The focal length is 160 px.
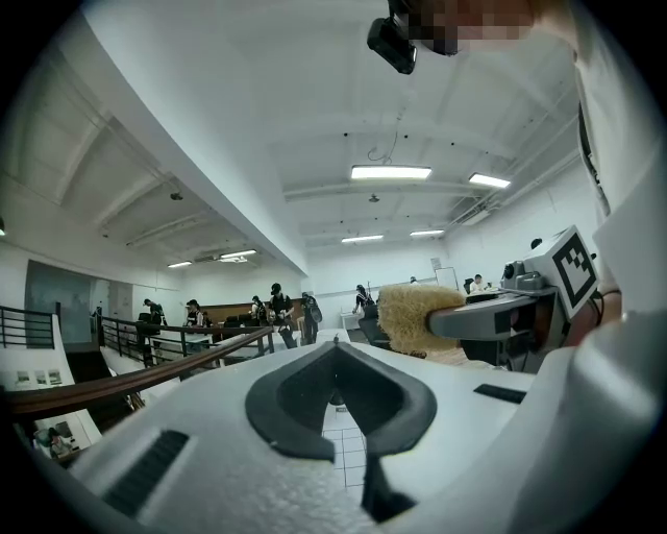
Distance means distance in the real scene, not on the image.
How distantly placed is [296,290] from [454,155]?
590.1cm

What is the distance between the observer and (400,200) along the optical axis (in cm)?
383.0

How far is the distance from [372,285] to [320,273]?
1.925 meters

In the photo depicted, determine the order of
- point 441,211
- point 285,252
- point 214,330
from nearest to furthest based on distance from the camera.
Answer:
1. point 214,330
2. point 285,252
3. point 441,211

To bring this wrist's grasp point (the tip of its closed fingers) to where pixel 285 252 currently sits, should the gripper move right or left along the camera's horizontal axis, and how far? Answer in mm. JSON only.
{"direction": "left", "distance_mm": 886}

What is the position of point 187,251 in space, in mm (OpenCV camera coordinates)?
(-5162, -469, 4382)

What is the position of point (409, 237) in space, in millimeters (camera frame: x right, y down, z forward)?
(2985, -1096, 5787)

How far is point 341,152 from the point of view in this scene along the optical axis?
7.838ft

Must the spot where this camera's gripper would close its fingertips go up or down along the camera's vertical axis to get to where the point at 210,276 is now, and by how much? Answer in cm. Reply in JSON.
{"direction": "down", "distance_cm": 42.4}

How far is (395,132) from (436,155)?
3.775 ft

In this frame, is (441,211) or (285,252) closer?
(285,252)

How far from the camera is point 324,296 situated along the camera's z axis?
5456 mm

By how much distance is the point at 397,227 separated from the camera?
4946 mm

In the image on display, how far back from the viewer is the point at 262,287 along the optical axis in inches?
215.34

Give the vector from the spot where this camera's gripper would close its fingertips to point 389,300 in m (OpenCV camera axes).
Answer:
(0.048, -0.018, 0.039)

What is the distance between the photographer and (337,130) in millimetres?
1951

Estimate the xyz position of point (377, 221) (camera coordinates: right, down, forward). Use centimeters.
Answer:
(143.8, -140.2, 486.2)

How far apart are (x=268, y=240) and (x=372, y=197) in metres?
1.863

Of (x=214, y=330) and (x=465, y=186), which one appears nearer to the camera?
(x=214, y=330)

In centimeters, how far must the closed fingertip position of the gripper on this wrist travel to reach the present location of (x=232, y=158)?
179.6

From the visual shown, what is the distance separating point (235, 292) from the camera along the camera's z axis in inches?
210.68

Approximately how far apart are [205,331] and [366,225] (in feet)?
15.611

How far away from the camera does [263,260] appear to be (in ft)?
18.628

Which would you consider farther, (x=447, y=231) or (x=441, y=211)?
(x=447, y=231)

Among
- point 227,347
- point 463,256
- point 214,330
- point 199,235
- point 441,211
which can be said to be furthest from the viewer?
point 463,256

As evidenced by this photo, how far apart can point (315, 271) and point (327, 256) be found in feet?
2.408

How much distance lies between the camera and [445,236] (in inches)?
230.28
